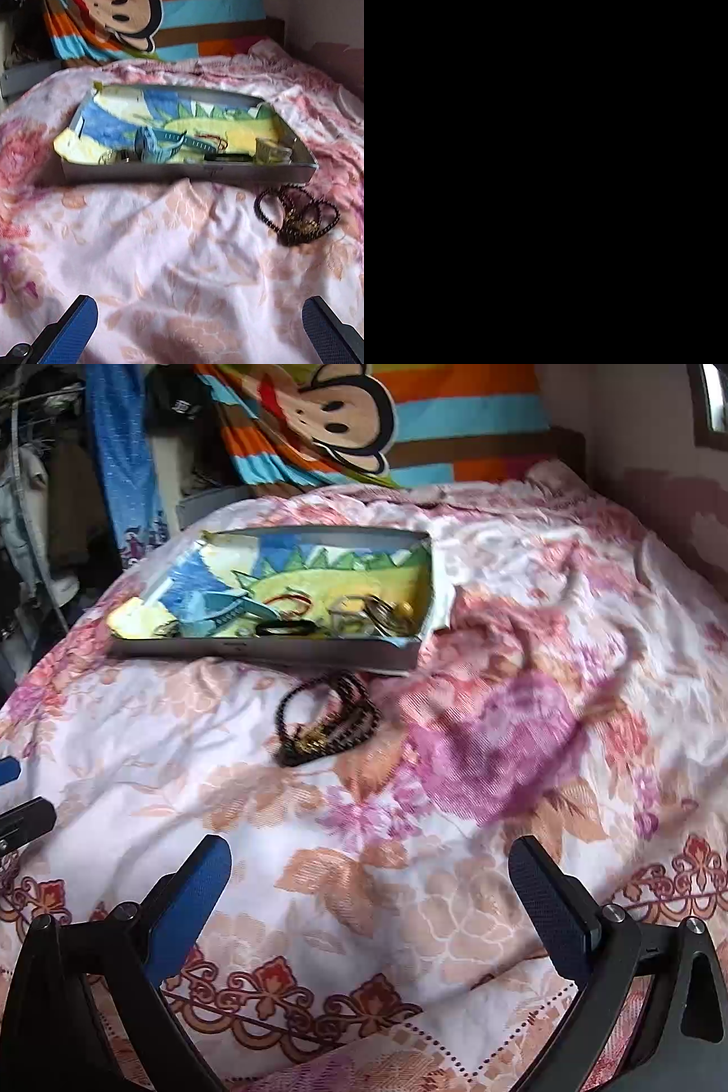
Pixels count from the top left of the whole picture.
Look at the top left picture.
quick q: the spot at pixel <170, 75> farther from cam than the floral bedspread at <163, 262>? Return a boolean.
true
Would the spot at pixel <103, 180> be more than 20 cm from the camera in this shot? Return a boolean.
true
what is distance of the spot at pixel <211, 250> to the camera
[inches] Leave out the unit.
8.8
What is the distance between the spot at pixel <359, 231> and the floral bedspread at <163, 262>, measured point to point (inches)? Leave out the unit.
8.8
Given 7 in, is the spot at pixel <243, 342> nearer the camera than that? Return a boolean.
true
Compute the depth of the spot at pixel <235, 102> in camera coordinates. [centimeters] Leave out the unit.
49.2
